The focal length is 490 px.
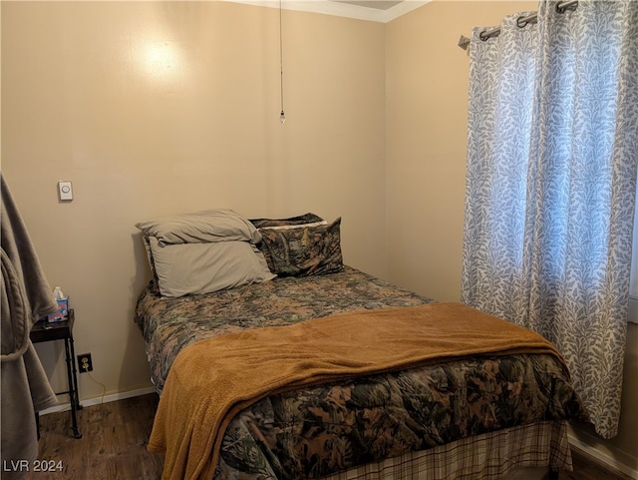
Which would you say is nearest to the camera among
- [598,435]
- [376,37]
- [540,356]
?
[540,356]

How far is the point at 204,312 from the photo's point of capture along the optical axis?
2.25 metres

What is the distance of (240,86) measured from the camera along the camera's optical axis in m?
3.15

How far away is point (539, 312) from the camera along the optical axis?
7.84ft

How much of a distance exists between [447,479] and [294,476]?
578 mm

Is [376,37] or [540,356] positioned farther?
[376,37]

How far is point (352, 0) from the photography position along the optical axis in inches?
132

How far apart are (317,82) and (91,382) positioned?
2.42m

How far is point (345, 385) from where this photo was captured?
1497mm

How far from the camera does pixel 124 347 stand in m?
2.99

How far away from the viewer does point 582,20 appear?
212 centimetres

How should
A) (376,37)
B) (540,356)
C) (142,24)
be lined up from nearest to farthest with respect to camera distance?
(540,356) → (142,24) → (376,37)

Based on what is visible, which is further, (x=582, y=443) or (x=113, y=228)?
(x=113, y=228)

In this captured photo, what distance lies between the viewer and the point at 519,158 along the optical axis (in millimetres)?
2516

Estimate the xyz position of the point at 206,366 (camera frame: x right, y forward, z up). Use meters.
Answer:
(-0.37, 1.59, -0.41)

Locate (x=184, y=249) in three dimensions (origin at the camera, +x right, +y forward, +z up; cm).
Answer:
(-73, 266, -5)

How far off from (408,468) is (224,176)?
2.15 metres

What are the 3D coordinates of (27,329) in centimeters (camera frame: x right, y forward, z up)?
(-78, 130, -24)

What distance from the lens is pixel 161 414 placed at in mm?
1724

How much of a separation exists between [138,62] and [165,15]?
333 millimetres

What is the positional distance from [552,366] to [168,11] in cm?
277

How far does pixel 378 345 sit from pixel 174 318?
3.21ft

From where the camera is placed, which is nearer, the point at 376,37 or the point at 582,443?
the point at 582,443
